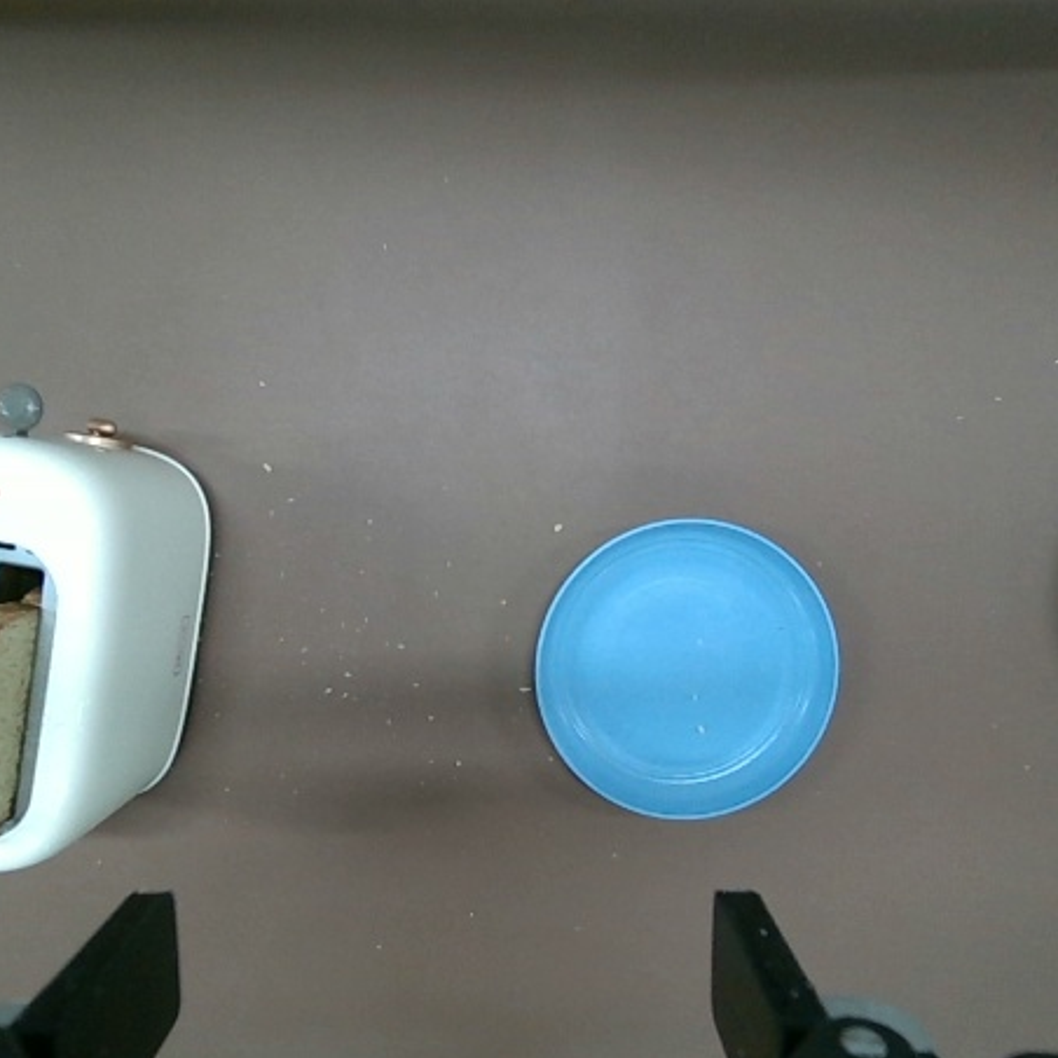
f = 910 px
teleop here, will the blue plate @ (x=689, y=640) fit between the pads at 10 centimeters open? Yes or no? no
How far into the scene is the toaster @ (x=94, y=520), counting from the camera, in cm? 44.5 centimeters
